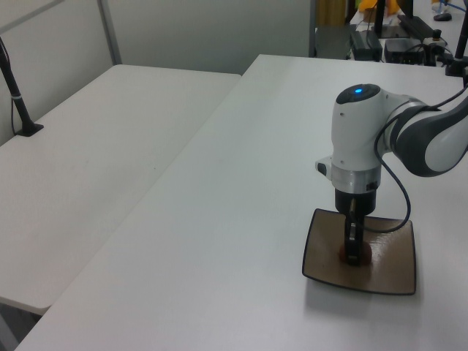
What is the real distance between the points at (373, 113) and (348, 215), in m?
0.203
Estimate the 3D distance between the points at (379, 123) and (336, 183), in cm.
13.4
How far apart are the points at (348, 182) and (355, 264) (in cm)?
19.7
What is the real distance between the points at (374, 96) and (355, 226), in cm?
24.9
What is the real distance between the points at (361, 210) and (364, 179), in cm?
6.9
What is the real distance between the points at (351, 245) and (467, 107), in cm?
31.1
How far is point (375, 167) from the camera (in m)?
0.772
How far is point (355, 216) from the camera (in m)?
0.823
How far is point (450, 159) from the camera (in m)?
0.677
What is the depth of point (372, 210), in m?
0.827
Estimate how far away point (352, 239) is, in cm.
81.8
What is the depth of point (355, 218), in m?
0.824
